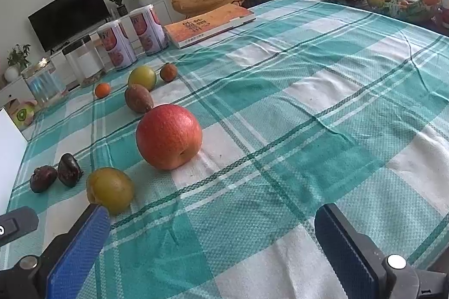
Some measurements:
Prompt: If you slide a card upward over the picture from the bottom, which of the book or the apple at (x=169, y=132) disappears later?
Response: the book

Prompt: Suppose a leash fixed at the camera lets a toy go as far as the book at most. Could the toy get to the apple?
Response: yes

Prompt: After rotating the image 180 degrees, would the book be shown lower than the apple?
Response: yes

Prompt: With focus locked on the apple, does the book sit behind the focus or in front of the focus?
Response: behind the focus

